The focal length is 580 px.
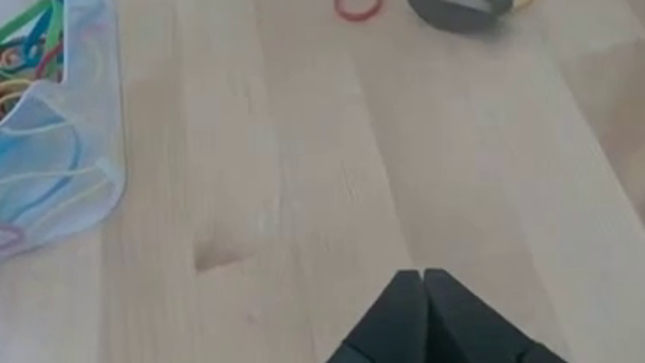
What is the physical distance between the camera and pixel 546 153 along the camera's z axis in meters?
0.249

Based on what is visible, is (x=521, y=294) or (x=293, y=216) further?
(x=293, y=216)

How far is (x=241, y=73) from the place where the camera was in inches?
12.66

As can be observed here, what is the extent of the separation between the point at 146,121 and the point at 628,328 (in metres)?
0.254

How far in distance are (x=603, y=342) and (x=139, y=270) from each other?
0.199 meters

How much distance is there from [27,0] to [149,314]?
268 mm

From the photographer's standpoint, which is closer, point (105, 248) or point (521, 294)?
point (521, 294)

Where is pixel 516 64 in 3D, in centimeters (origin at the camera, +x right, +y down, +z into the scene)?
(9.5, -5.7, 28.0)

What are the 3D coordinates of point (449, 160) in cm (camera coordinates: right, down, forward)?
(5.8, -1.0, 25.9)

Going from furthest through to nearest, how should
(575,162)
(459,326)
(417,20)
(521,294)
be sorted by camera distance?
1. (417,20)
2. (575,162)
3. (521,294)
4. (459,326)

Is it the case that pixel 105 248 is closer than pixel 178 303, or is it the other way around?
pixel 178 303

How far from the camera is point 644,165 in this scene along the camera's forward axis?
234 mm

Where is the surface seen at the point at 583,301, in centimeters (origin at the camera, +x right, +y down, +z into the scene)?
(10.0, 4.6, 21.1)

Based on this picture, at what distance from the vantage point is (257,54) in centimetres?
32.7

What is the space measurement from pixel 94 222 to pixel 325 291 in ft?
0.412

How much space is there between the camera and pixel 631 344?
198 millimetres

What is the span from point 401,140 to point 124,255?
0.460 ft

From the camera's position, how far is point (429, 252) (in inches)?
9.34

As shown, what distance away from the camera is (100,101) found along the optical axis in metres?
0.323

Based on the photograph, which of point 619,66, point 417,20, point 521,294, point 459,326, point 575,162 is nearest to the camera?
point 459,326

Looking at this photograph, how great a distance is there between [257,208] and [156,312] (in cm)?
6.4

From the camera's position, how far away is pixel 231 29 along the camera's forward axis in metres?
0.344

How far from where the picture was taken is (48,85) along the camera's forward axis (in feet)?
0.802
